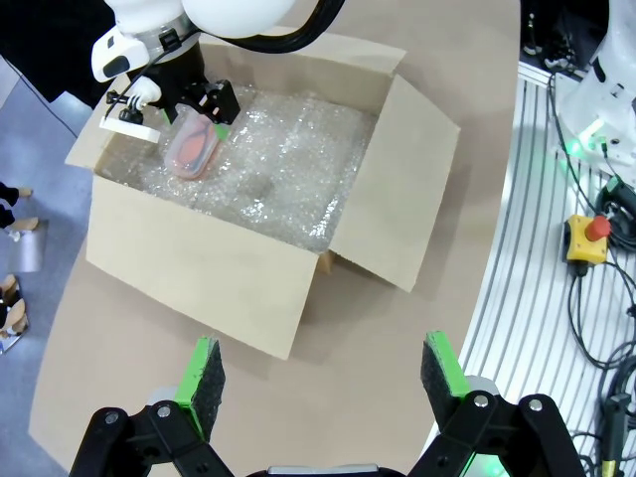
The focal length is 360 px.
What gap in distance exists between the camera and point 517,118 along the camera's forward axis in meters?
0.659

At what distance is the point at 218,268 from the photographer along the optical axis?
397 millimetres

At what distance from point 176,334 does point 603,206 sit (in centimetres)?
79.9

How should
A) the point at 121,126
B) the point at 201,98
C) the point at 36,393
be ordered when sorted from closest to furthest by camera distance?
the point at 121,126 → the point at 201,98 → the point at 36,393

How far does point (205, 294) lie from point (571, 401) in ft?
2.078

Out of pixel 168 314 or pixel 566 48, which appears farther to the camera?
pixel 566 48

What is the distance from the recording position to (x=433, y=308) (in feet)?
1.416

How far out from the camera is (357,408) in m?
0.409

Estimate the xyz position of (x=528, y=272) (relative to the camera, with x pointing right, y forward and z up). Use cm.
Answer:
(37.6, 56.8, -5.1)

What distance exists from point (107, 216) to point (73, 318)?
19.8cm

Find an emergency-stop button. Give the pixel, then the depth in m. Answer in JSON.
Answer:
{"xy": [586, 238], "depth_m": 0.514}

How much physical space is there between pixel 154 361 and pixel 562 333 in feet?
2.193

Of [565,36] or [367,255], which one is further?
[565,36]

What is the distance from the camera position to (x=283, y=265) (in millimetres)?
375

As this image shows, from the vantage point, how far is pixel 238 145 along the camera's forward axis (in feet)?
1.686

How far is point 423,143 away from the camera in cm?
41.9

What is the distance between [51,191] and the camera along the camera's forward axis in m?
1.715

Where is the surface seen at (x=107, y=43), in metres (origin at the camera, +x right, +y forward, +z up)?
(-0.230, 0.305, 0.221)
